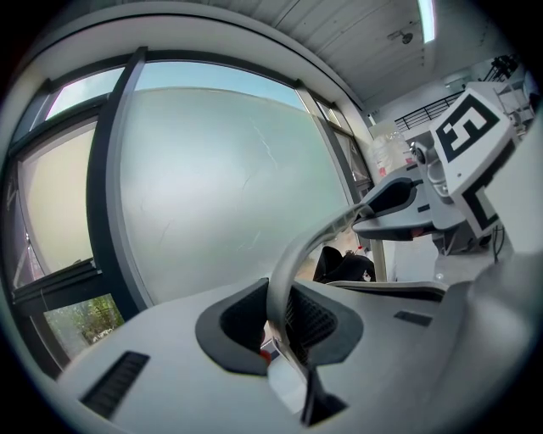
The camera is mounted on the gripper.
nearest pick (the surface at (331, 127), the surface at (305, 191)): surface at (305, 191)
nearest pick (the surface at (207, 150), the pale curved handle @ (297, 253)): pale curved handle @ (297, 253)
nearest pick (the surface at (268, 225), the surface at (220, 261)): surface at (220, 261)
dist the surface at (305, 191) to the surface at (331, 127) (mm): 952
range the pale curved handle @ (297, 253) to the surface at (220, 261) (mm): 490
